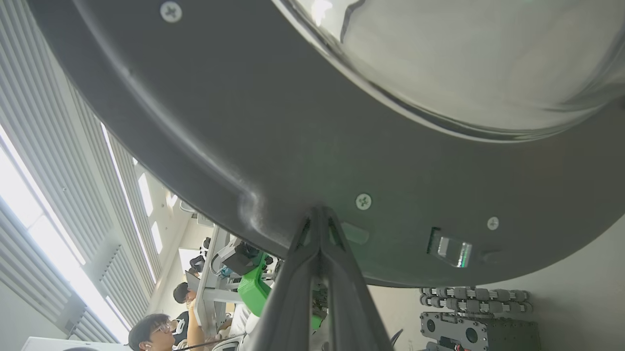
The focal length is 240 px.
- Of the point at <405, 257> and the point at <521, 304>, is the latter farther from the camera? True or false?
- True
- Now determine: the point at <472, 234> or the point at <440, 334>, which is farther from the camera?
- The point at <440, 334>, I'd say.
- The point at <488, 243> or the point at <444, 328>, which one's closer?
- The closer one is the point at <488, 243>.
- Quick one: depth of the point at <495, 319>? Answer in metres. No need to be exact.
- The point at <495, 319> sits about 0.35 meters away.
